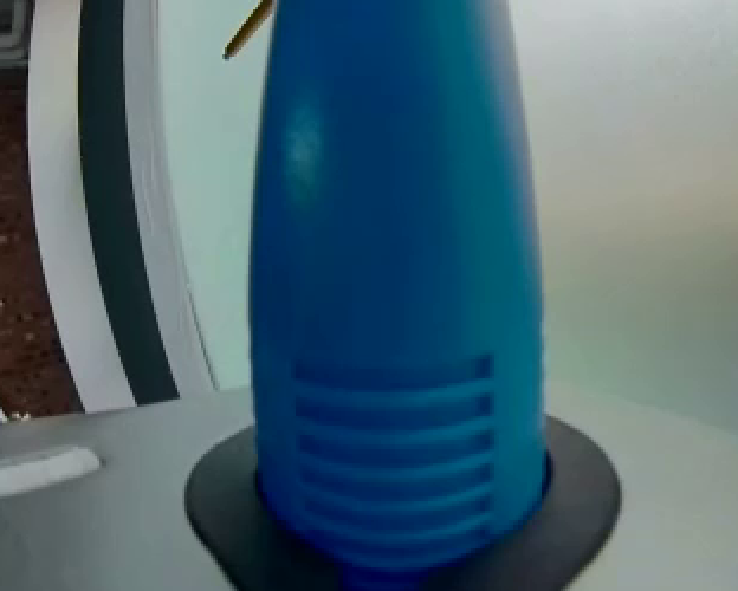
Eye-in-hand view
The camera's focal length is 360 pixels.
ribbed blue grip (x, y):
(393, 178)
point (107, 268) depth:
46.6cm
